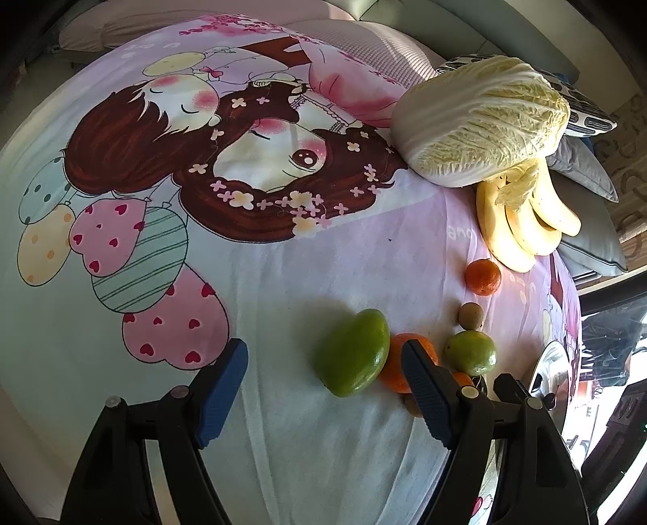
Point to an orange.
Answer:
(395, 365)

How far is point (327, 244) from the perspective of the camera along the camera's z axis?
16.7 cm

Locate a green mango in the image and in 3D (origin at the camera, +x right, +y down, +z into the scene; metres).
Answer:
(353, 358), at (0.016, 0.042, 0.125)

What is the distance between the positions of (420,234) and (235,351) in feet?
0.567

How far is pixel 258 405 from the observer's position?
12.5 cm

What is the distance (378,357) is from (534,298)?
0.976 feet

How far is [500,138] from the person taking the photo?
129 millimetres

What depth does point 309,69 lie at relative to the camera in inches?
8.59

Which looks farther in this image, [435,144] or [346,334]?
[435,144]

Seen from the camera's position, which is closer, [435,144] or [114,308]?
[114,308]

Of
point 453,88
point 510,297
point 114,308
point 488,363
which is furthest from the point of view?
point 510,297

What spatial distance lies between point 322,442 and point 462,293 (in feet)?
0.562

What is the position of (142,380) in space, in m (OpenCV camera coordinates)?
(-0.103, 0.059, 0.105)

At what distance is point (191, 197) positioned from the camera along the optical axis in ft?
0.471

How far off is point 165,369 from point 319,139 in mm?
205

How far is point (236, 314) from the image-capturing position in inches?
5.34

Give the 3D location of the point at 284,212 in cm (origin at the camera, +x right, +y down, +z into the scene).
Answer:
(-2.6, -4.5, 16.4)

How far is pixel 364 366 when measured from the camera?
125 millimetres

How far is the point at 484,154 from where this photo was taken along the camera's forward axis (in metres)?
0.150
